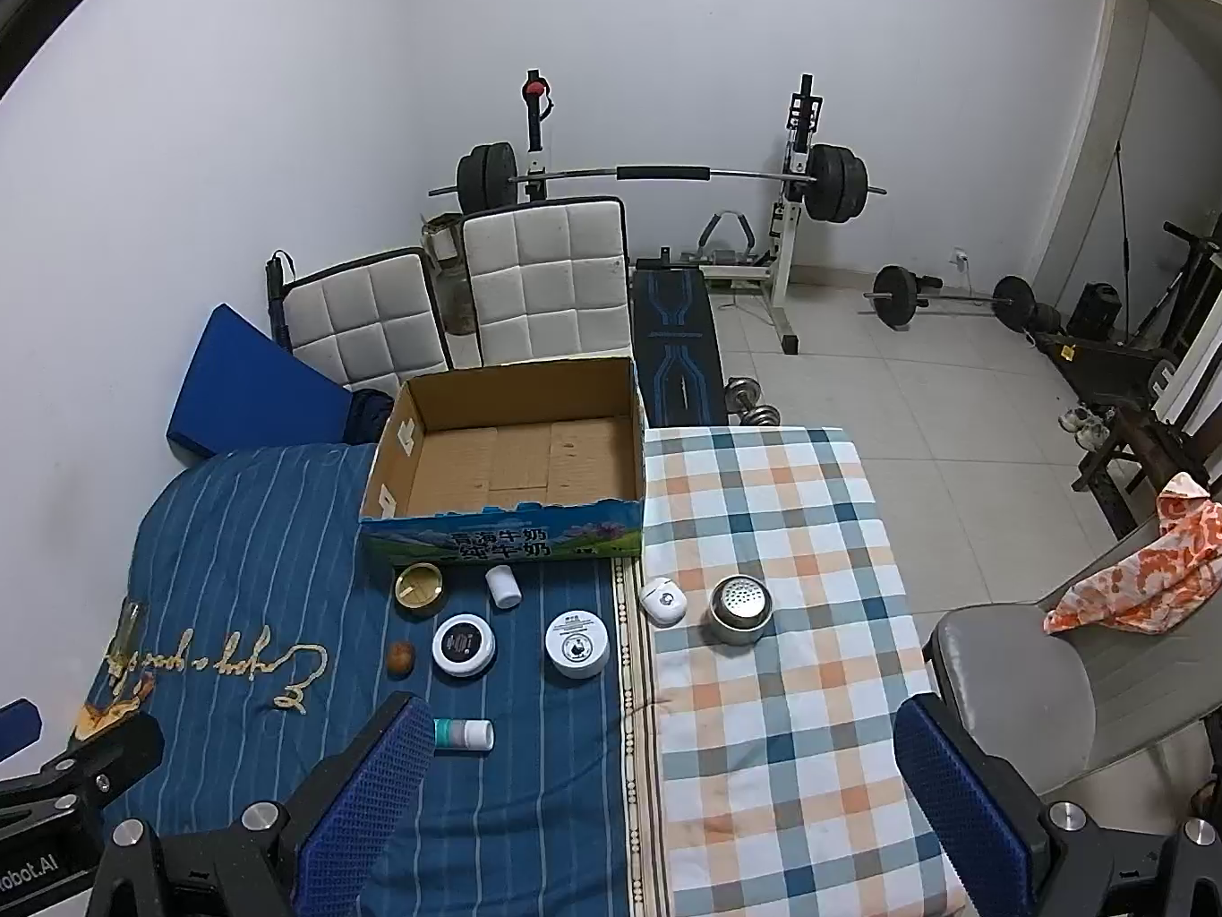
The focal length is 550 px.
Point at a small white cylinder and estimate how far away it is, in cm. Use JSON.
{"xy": [576, 639], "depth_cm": 56.6}
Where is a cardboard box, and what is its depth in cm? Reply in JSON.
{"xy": [521, 461], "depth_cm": 73.9}
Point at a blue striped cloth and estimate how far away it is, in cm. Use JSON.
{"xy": [506, 861], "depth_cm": 45.1}
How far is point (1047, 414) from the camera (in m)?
1.96
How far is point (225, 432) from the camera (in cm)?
76.2
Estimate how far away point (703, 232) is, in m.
2.11
